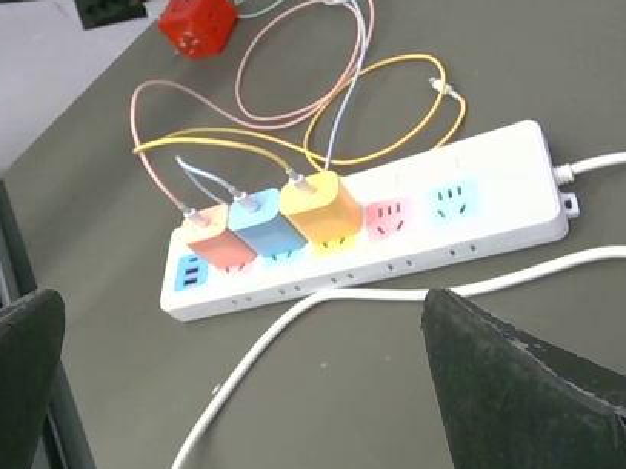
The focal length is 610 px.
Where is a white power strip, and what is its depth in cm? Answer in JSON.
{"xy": [477, 197], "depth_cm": 37.6}
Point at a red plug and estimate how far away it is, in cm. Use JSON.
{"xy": [197, 23], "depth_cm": 66.5}
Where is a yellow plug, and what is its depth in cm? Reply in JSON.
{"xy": [320, 208], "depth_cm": 39.1}
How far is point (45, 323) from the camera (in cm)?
13.4
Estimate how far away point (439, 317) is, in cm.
14.2
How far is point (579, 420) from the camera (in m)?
0.082
